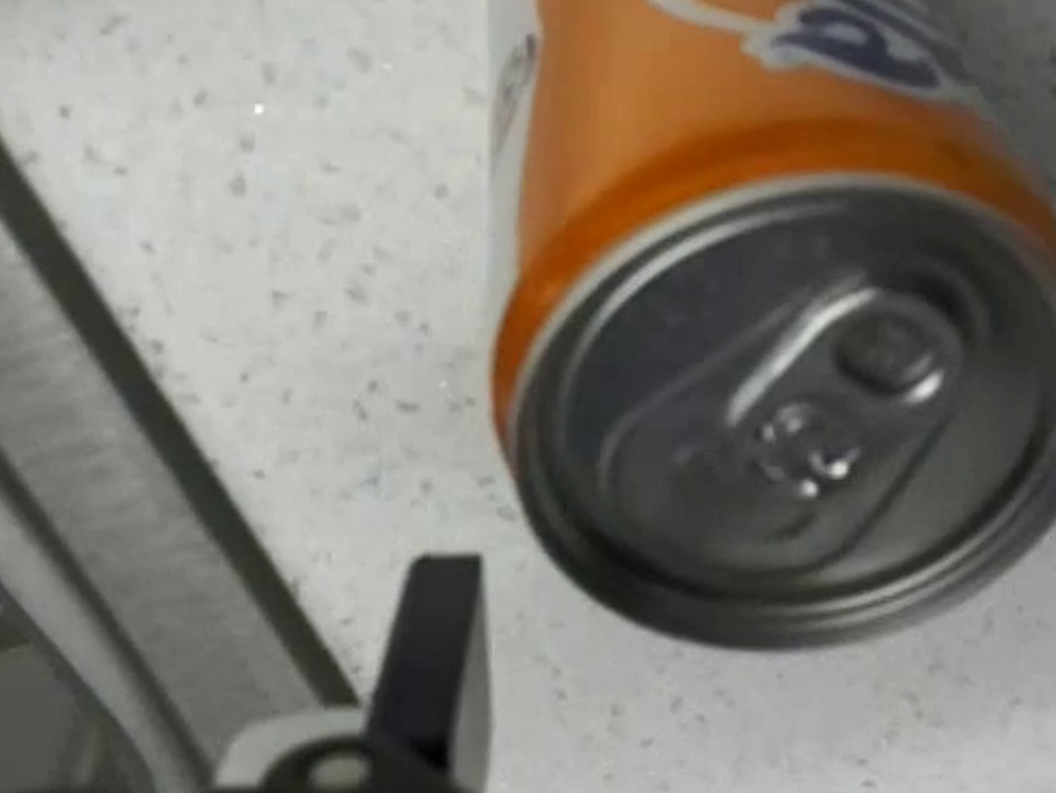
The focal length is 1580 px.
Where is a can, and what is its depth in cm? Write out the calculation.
Location: (709, 83)
Endpoints: (488, 381), (976, 94)
Size in the image = √((976 - 488)² + (381 - 94)²) = 566 px
Actual size ≈ 5.1 cm
Depth = focal length · actual size / size in the image = 1580 · 5.1 / 566 = 14.2 cm
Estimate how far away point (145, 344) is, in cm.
25.5
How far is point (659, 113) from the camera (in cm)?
13.8
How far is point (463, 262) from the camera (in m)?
0.249
